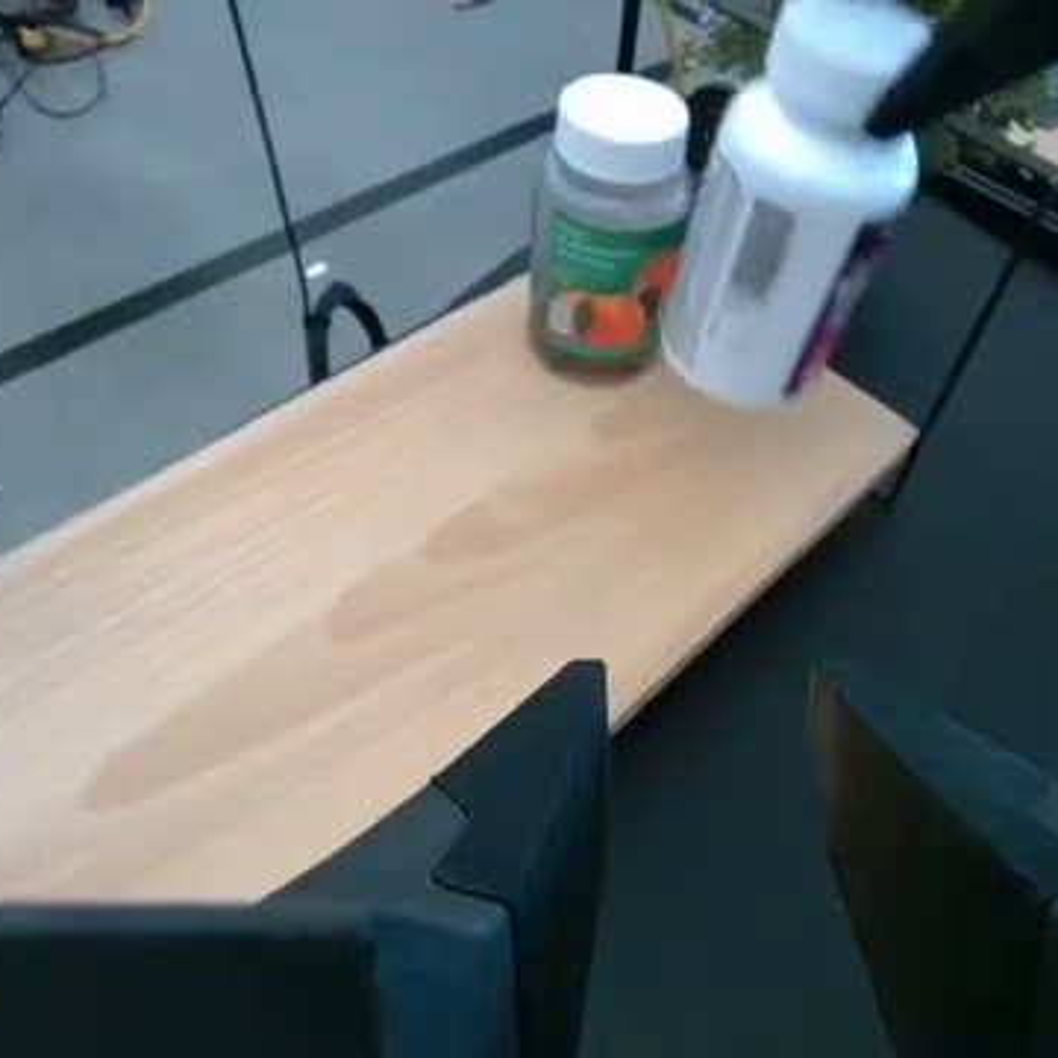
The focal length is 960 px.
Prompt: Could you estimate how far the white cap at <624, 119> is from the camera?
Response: 356 millimeters.

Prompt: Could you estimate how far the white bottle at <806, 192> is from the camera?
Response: 290 millimeters.

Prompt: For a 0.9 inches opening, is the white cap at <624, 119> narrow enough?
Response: No.

